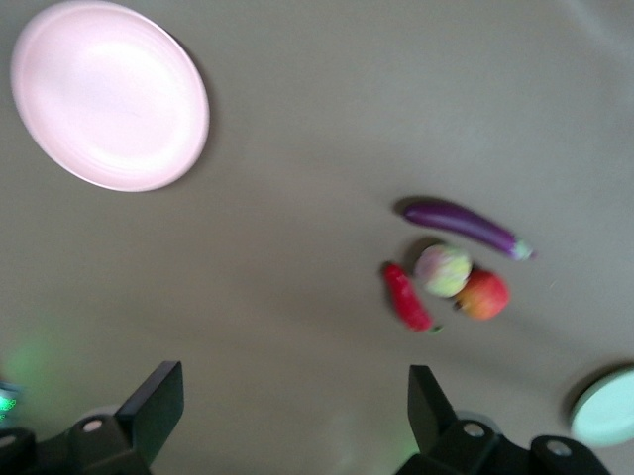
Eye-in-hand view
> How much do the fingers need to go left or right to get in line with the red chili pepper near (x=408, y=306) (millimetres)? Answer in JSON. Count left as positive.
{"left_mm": -145}
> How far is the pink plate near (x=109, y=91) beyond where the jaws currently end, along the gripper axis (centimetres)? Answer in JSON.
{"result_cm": 28.5}
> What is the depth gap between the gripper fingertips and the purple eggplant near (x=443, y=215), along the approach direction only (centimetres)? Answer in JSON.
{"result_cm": 37.5}
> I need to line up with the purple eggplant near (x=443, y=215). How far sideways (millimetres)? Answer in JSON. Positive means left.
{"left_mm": -180}
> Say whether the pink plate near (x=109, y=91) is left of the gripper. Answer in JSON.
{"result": true}
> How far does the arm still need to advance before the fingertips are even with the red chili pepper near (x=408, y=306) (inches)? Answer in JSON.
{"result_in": 16.4}
